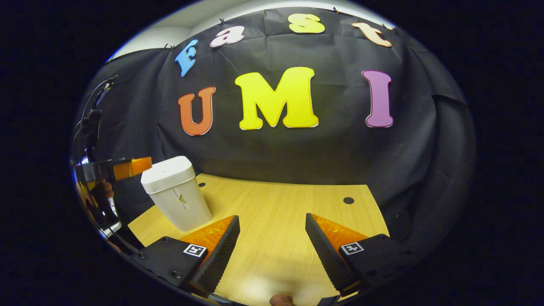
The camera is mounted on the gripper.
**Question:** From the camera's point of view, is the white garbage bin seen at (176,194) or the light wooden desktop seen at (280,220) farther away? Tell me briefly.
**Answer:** My answer is the light wooden desktop.

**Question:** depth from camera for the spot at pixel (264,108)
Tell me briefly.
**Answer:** About 54.6 cm.

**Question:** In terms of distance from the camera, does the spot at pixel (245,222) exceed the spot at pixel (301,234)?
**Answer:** Yes.

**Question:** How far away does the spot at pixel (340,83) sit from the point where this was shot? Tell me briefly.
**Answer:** 44.0 cm.

